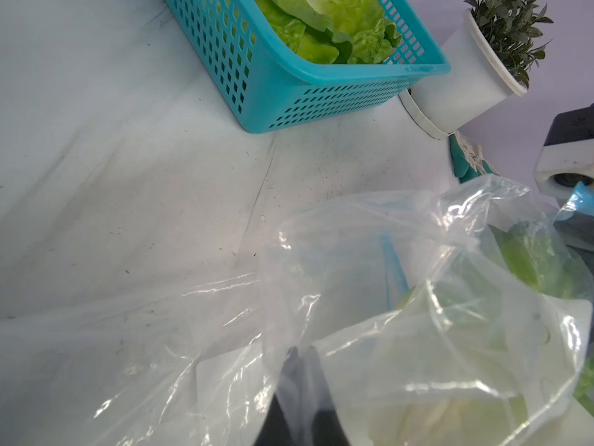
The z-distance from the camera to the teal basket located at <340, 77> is 17 cm.
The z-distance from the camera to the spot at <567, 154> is 15 cm.
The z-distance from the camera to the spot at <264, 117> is 22 cm.
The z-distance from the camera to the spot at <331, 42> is 21 cm.
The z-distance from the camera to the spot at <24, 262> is 14 cm.
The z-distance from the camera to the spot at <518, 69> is 40 cm.
